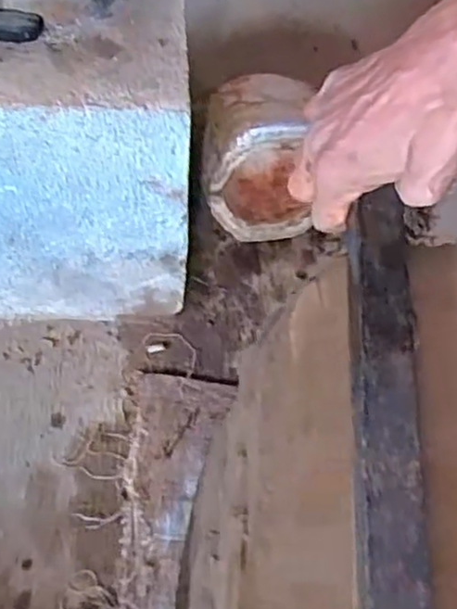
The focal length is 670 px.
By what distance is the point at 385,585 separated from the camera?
0.32 m

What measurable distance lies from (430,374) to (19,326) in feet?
2.19

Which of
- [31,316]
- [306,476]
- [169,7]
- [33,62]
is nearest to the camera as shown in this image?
[306,476]

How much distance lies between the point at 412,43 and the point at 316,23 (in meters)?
1.10

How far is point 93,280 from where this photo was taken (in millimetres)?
854

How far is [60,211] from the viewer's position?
72.6 cm

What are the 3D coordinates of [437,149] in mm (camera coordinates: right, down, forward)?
(114, -85, 370)

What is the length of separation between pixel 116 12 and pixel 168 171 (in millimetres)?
167

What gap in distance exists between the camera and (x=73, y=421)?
0.87 metres

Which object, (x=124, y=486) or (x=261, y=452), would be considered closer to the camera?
(x=261, y=452)

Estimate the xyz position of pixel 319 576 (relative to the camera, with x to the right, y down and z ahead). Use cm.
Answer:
(4.4, 13.4, 34.3)

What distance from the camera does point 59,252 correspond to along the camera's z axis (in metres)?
0.80

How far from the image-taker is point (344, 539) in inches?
13.77

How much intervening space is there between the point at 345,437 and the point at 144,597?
502 mm

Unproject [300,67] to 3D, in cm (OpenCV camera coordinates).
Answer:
(14.7, -48.6, 136.6)

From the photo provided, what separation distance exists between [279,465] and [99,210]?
44.4cm

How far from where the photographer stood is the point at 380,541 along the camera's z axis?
32.3 cm

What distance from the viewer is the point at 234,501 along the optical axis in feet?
1.25

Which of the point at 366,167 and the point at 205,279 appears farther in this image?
the point at 205,279

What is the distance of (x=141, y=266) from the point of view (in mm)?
836

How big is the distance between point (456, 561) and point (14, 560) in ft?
1.94

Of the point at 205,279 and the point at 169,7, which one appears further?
the point at 205,279

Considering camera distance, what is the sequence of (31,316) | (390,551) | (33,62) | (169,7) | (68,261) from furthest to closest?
(31,316) > (68,261) > (169,7) > (33,62) > (390,551)
